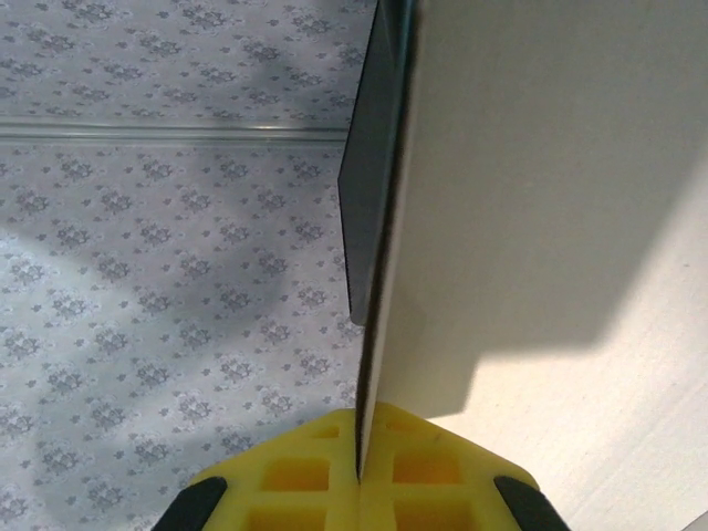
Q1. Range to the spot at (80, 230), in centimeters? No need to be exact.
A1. 71 centimeters.

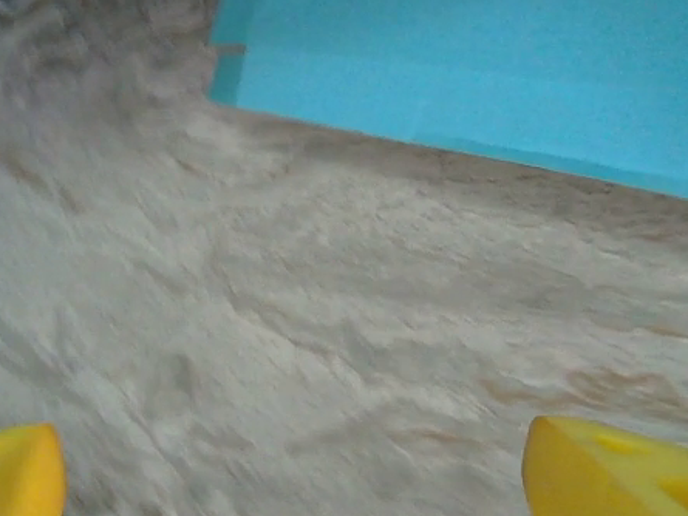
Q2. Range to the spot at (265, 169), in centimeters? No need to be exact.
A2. 27 centimeters.

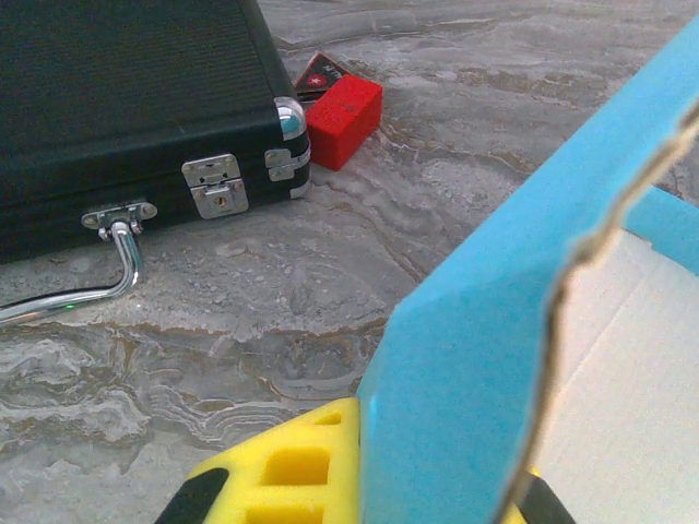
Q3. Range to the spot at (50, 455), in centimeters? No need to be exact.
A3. 18 centimeters.

